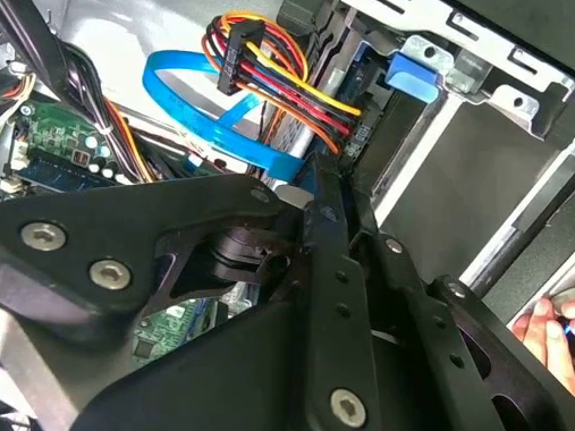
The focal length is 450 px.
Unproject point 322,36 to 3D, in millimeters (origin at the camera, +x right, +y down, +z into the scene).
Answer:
(17, -88, 219)

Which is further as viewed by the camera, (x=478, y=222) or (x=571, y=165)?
(x=478, y=222)

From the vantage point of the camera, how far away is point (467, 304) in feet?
0.37

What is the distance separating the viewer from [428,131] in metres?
0.15

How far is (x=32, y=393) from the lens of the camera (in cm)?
6.6

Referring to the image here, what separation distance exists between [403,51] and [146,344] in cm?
34.4

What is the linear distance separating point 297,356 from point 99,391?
0.03 m

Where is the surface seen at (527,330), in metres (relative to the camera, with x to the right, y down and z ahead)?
(0.219, 0.105, 0.401)

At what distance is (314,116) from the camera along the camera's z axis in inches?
5.97

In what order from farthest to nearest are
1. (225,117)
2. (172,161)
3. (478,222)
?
(172,161), (225,117), (478,222)

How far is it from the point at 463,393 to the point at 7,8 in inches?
7.28

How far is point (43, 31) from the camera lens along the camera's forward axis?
171mm

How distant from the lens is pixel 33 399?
0.07 meters

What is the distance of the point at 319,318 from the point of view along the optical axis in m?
0.08

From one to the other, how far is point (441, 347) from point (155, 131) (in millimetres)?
267

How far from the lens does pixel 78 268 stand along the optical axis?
0.07 m

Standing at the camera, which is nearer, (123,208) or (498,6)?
(123,208)

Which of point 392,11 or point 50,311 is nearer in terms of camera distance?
point 50,311

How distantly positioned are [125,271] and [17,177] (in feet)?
0.90

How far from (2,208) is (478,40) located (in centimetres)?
12.4

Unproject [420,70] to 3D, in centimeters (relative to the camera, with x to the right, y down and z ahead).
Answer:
(4.3, -4.7, 14.3)

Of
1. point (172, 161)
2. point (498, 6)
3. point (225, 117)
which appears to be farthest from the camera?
point (172, 161)

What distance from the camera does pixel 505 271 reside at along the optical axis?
0.16 m
